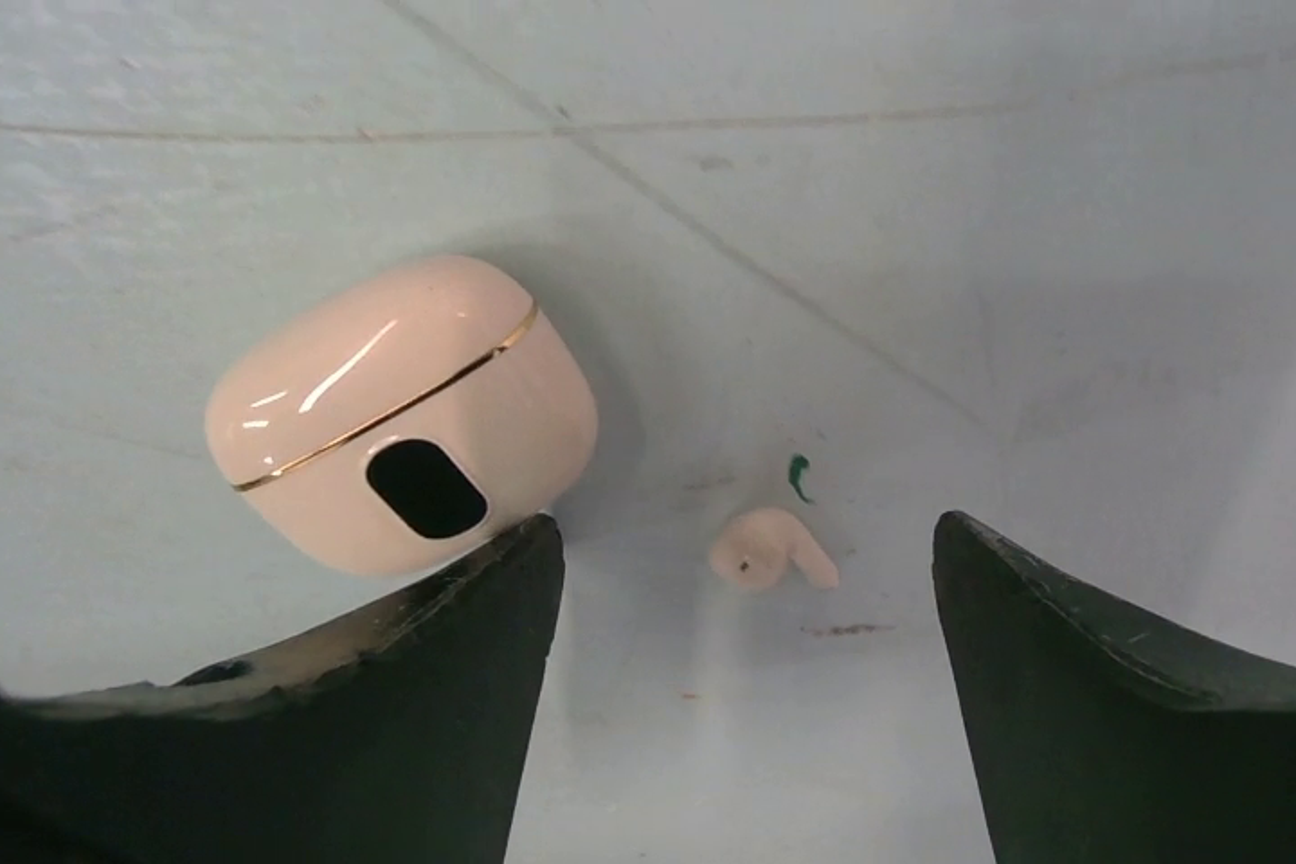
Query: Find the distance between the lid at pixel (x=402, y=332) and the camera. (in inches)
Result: It's about 4.3 in away.
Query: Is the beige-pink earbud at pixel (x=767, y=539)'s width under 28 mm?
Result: yes
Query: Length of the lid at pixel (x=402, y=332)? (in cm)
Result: My estimate is 4.9 cm.
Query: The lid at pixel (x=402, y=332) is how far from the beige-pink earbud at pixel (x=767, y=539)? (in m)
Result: ~0.078 m
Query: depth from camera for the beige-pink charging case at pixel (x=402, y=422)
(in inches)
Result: That's 4.3 in.
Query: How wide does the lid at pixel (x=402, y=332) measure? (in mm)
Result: 19 mm, roughly.
